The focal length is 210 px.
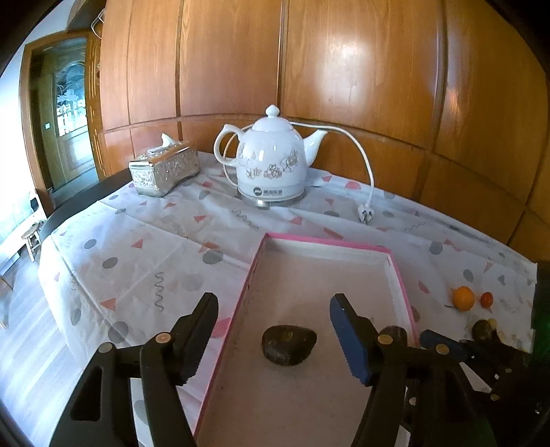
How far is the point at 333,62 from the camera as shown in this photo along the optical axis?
0.342m

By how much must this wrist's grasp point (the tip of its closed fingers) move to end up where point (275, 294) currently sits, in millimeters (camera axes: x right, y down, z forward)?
(3, 31, 115)

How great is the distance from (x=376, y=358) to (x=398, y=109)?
502 millimetres

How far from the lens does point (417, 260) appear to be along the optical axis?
0.978 ft

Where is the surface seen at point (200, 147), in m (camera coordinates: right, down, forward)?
(-0.248, -0.310, 0.637)

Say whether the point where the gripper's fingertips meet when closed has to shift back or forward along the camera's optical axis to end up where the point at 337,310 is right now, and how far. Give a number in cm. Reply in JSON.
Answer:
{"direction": "back", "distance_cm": 2.8}

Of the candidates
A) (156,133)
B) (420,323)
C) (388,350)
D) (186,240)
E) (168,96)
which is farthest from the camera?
(156,133)

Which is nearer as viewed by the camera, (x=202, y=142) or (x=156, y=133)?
(x=202, y=142)

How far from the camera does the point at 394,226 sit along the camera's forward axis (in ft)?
1.257

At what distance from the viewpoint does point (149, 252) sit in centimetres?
29.9

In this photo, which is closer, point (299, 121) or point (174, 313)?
point (174, 313)

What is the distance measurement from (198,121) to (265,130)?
1.204 feet

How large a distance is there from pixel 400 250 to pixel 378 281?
9.4cm

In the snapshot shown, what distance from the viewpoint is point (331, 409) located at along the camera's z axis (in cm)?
13.8

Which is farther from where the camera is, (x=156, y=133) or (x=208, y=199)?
(x=156, y=133)

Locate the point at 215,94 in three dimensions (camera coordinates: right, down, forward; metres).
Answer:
(-0.172, -0.432, 0.504)

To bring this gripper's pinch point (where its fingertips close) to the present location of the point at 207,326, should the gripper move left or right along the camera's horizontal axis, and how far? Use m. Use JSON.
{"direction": "left", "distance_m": 0.031}

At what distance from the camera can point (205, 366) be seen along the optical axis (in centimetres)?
17.1

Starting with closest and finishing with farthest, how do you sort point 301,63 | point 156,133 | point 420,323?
point 420,323, point 301,63, point 156,133

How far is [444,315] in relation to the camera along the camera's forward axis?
21.3 cm

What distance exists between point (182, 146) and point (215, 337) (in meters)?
0.483

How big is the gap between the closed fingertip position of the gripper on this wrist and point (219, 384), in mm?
102

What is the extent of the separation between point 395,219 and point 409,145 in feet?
0.604

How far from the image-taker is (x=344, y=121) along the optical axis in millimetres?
422

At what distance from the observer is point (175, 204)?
427mm

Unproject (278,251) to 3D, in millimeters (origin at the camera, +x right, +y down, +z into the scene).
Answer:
(8, 18, 303)

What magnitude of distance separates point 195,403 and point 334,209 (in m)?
0.403
